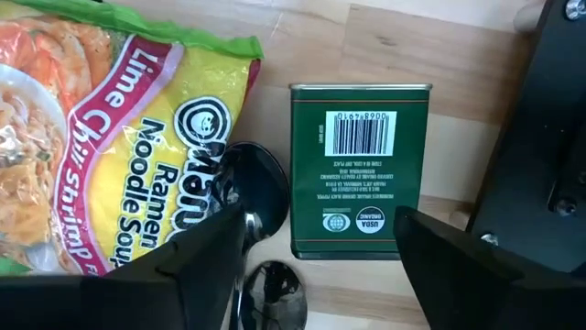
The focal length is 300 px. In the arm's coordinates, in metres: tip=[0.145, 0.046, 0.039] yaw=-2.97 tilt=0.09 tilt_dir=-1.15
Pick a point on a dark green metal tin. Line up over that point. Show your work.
Dark green metal tin: at (360, 171)
Where the gripper would land: (318, 192)
Error right in the image ≈ 0.018 m
Error up in the image ≈ 0.010 m
Image right, in the arm's axes = (cos(yaw), sin(yaw)) = (cos(-2.97), sin(-2.97)) = (-0.985, -0.171)
Image up, in the arm's axes = (-sin(yaw), cos(yaw)) = (0.171, -0.985)
Move = error right × image right + error up × image up = 0.018 × (-0.985, -0.171) + 0.010 × (0.171, -0.985) = (-0.016, -0.013) m
Target = tip + move = (0.145, 0.046) + (-0.016, -0.013) = (0.129, 0.033) m
Length of the move = √((-0.016)² + (-0.013)²) = 0.021 m
Lined up before the move (within 0.02 m)? 0.021 ≥ 0.02, so no
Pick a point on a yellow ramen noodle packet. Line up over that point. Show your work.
Yellow ramen noodle packet: at (111, 128)
Where the gripper would land: (318, 192)
Error right in the image ≈ -0.083 m
Error up in the image ≈ 0.030 m
Image right, in the arm's axes = (cos(yaw), sin(yaw)) = (cos(-2.97), sin(-2.97)) = (-0.985, -0.171)
Image up, in the arm's axes = (-sin(yaw), cos(yaw)) = (0.171, -0.985)
Move = error right × image right + error up × image up = -0.083 × (-0.985, -0.171) + 0.030 × (0.171, -0.985) = (0.087, -0.015) m
Target = tip + move = (0.145, 0.046) + (0.087, -0.015) = (0.232, 0.031) m
Length of the move = √(0.087² + (-0.015)²) = 0.088 m
Lined up before the move (within 0.02 m)? 0.088 ≥ 0.02, so no
